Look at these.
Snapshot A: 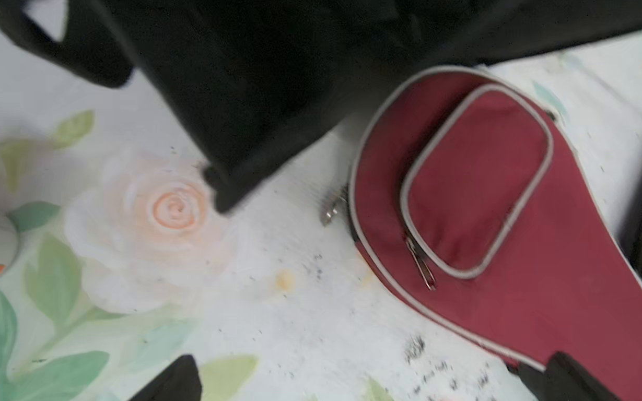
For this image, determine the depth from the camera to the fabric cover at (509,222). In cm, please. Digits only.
23.5
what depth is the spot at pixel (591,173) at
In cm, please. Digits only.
31.0
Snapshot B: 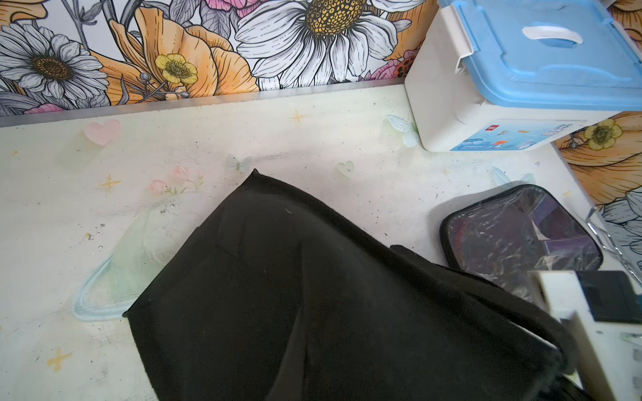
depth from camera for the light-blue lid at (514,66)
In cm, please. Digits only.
31.7
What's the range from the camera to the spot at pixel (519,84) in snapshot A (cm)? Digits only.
32.1
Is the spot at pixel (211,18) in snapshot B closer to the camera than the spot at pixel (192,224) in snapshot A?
No
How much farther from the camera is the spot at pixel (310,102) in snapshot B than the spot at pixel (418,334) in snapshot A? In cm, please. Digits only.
22.3
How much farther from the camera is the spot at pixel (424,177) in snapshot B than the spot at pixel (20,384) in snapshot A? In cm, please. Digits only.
23.3
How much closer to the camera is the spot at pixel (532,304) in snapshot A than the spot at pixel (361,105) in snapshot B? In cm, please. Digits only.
26.0
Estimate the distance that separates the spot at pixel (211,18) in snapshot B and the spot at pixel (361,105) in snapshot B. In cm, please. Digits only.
30.8
